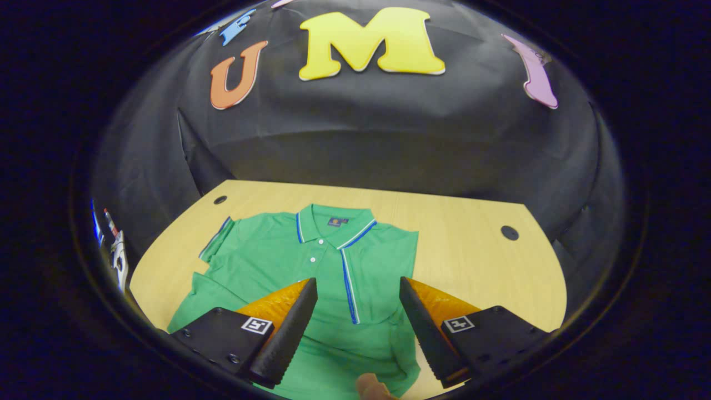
The depth of pixel (319, 219) is 39.6 cm.
Pixel (295, 279) is at a depth of 25.2 cm.
The camera sees pixel (415, 283) at a depth of 12.8 cm.
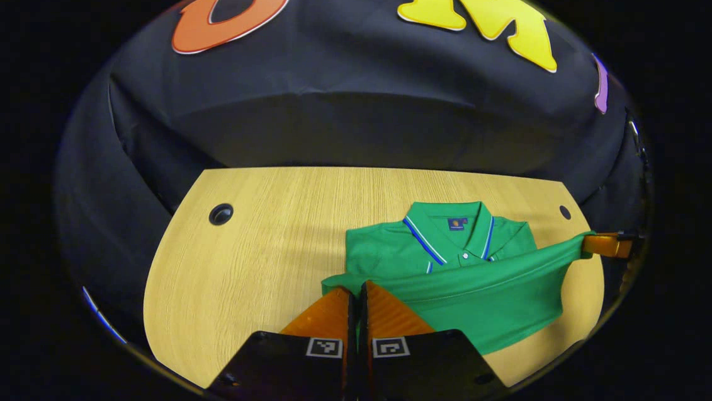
The depth of pixel (311, 61) is 23.4 cm.
Pixel (474, 120) is at a depth of 29.8 cm.
The camera sees pixel (460, 67) at a depth of 22.2 cm.
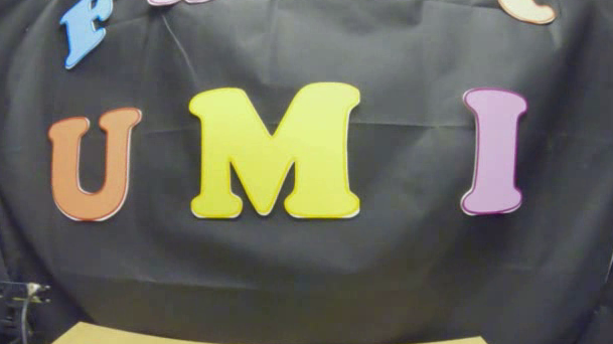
The depth of pixel (562, 60) is 60.2 cm.
Pixel (424, 209) is at a depth of 63.2 cm.
The camera sees pixel (510, 317) at a depth of 61.0 cm.
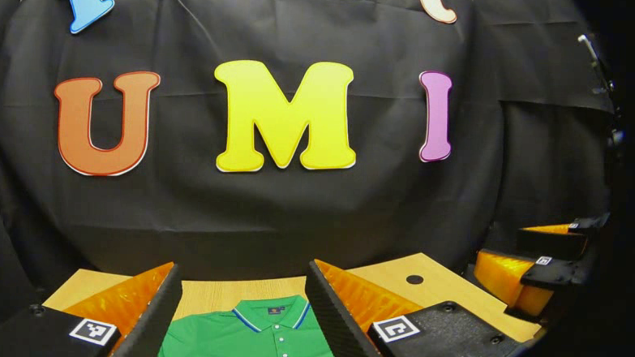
The depth of pixel (53, 268) is 43.2 cm.
Pixel (161, 249) is at a depth of 54.3 cm.
The camera sees pixel (313, 81) at a depth of 60.7 cm.
